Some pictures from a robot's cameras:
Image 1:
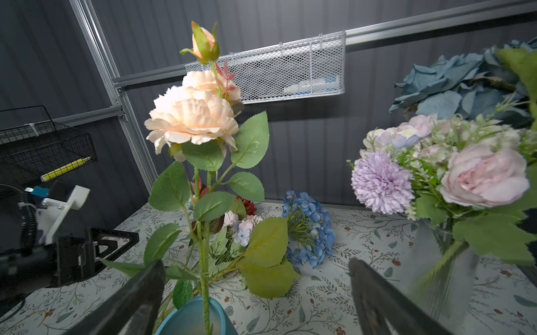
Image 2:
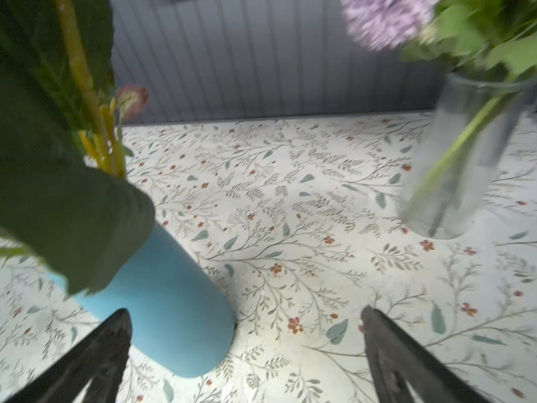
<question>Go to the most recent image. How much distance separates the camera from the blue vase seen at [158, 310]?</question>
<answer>Around 193 mm.</answer>
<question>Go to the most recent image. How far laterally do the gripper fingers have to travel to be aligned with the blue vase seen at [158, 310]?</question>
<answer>Roughly 72 mm to the left.</answer>
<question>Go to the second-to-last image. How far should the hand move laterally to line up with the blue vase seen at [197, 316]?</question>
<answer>64 mm to the left.</answer>
